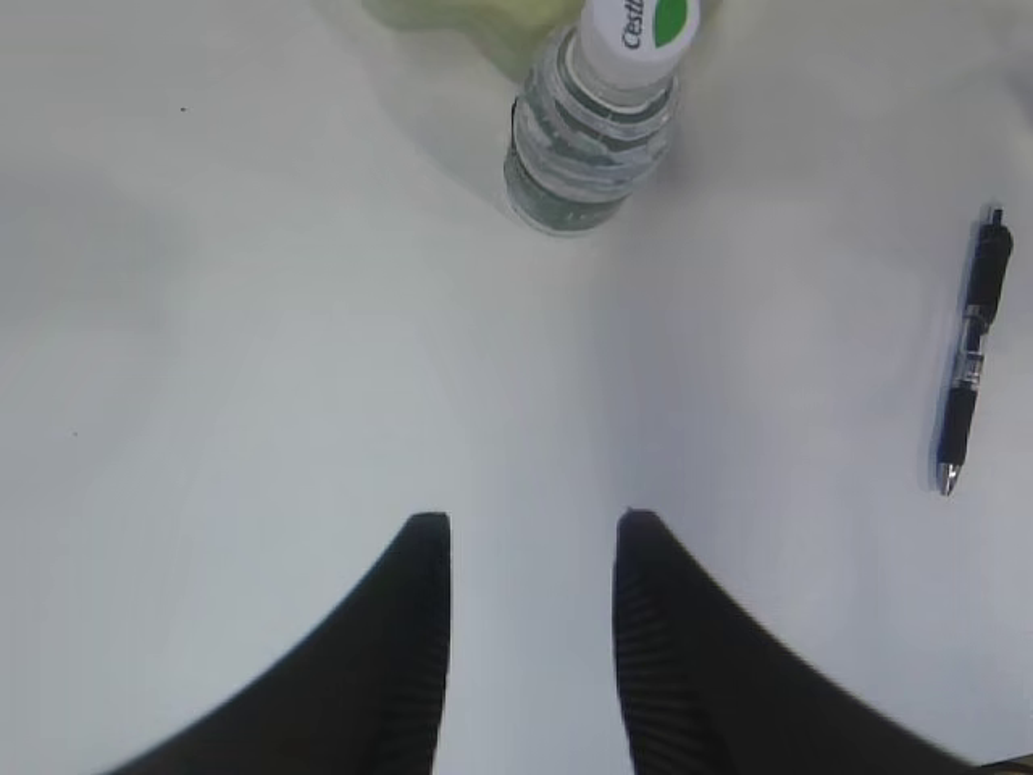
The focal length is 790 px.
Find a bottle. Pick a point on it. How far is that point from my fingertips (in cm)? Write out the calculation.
Where the fingertips would meet: pixel (534, 595), depth ≈ 12.0 cm
Bottle: pixel (593, 112), depth ≈ 25.9 cm
Forward = object depth - fingertip depth = 25.9 - 12.0 = 13.9 cm
Right of the fingertips ≈ 2.2 cm
Down from the fingertips ≈ -11.6 cm
Total distance = √(forward² + right² + down²) = √(13.9² + 2.2² + (-11.6)²) = 18.2 cm
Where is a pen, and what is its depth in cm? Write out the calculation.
Position in the image: (995, 238)
Opposite edges: (942, 492), (1001, 211)
Size in the image = √((1001 - 942)² + (492 - 211)²) = 287 px
Actual size ≈ 14.7 cm
Depth = focal length × actual size / size in the image = 790 × 14.7 / 287 = 40.5 cm
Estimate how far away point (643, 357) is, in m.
0.397
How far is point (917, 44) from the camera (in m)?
0.414
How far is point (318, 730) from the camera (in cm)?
6.7
